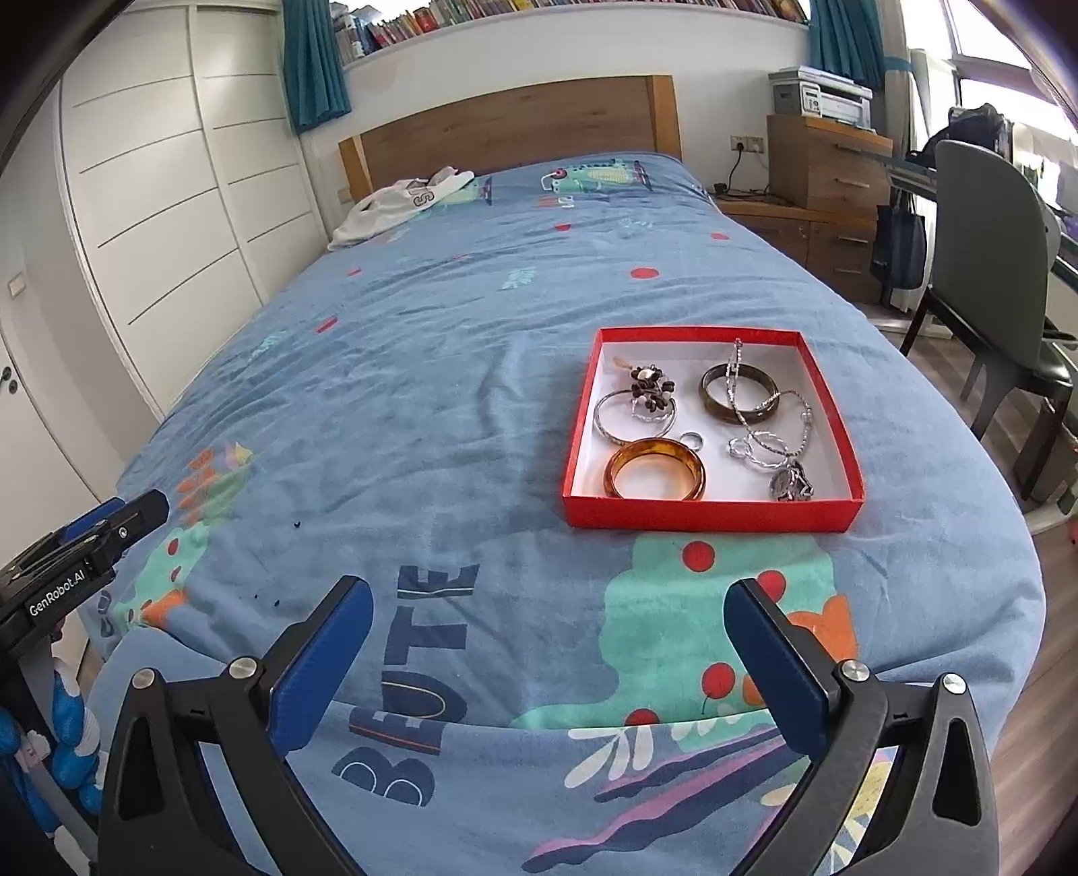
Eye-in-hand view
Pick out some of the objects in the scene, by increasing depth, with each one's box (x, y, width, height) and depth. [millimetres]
1. silver bracelet: [726, 338, 88, 163], 251 mm
2. red box: [563, 327, 301, 205], 270 mm
3. silver ring: [728, 431, 68, 40], 302 mm
4. amber bangle: [604, 438, 101, 63], 305 mm
5. dark brown bangle: [699, 363, 81, 62], 328 mm
6. white garment: [327, 167, 147, 84], 1298 mm
7. wooden drawer cabinet: [806, 222, 75, 81], 1306 mm
8. wooden drawer cabinet: [735, 216, 75, 49], 1316 mm

